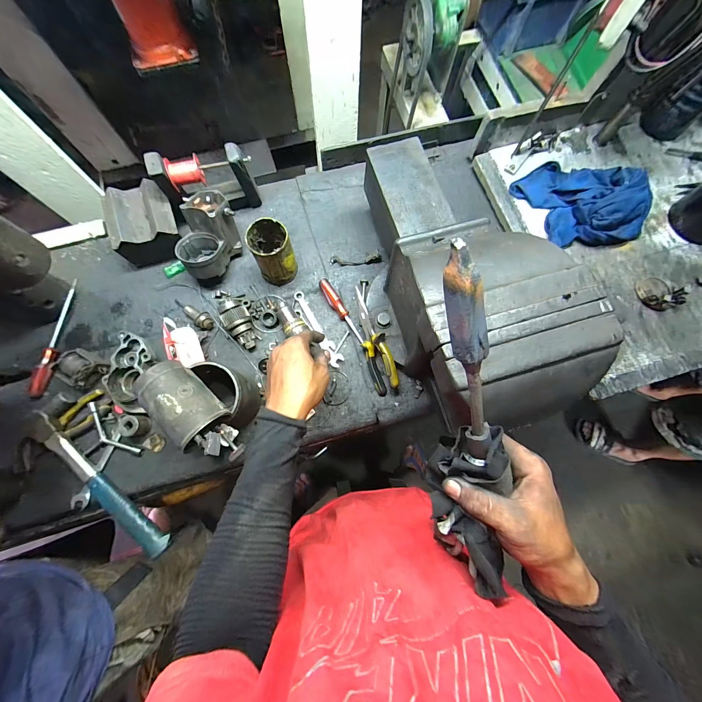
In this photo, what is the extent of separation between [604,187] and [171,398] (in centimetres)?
85.6

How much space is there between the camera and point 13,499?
49.9 cm

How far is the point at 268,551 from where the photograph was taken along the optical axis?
0.30 metres

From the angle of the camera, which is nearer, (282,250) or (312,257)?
(282,250)

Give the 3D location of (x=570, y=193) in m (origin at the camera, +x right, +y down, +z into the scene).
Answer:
(0.465, -0.333, 0.628)

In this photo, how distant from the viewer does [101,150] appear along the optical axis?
35.57 inches

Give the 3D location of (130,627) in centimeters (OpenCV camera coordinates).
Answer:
(-37.5, 46.9, 50.5)

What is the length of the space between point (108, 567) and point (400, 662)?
628mm

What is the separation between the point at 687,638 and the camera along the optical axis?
122.9cm

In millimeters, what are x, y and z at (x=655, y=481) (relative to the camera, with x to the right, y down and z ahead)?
(1341, 573, 1307)

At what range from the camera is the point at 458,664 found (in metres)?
0.21

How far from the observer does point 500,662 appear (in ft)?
0.67

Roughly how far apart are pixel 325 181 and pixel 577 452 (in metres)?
1.59

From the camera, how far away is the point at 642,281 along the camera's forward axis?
604mm

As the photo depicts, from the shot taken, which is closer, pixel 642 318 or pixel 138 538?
pixel 138 538

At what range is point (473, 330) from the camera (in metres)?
0.20

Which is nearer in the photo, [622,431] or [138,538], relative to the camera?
[138,538]

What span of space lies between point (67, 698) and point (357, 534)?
17.92 inches

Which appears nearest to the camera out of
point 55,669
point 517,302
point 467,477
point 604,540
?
point 467,477

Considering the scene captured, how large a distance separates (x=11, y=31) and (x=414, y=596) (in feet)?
4.12

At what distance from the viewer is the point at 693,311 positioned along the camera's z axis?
0.59m

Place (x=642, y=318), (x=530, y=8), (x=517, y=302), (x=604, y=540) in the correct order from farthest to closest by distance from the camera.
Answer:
1. (x=604, y=540)
2. (x=530, y=8)
3. (x=642, y=318)
4. (x=517, y=302)

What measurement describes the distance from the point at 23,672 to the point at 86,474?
0.24m
